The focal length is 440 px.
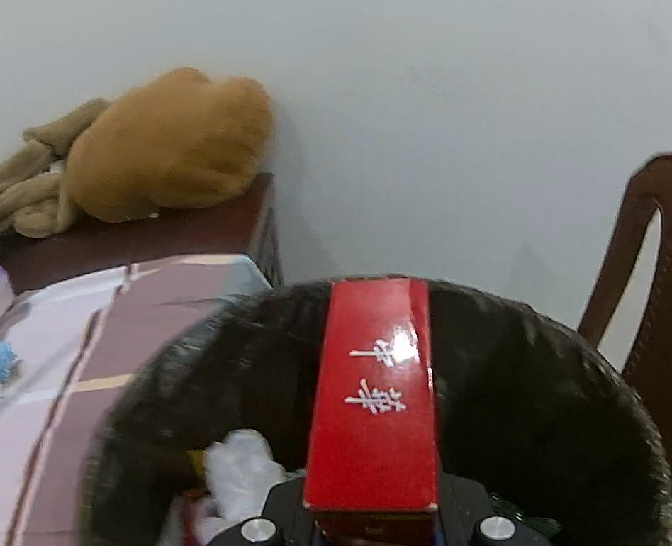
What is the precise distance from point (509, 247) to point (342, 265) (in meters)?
0.414

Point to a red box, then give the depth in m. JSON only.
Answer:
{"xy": [376, 400], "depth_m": 0.076}

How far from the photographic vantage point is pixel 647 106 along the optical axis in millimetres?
841

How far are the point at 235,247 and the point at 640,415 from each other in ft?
1.691

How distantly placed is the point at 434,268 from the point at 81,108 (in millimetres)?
900

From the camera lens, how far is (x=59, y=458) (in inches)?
10.61

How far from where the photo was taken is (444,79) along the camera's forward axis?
824 mm

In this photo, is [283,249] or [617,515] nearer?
[617,515]

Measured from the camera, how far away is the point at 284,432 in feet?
0.849

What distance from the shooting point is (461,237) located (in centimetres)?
100.5

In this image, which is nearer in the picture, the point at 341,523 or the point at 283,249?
the point at 341,523

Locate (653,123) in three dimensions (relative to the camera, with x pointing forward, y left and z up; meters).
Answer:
(0.862, -0.795, 0.428)

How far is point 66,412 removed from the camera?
315 mm

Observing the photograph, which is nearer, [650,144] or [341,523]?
[341,523]

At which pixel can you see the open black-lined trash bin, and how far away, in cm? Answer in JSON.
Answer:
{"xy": [614, 443], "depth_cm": 16.0}

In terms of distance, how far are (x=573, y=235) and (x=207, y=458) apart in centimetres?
107.6

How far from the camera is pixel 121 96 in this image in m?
0.737

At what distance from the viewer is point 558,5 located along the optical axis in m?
0.736

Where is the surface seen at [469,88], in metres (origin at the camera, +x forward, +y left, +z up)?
(0.834, -0.269, 0.399)
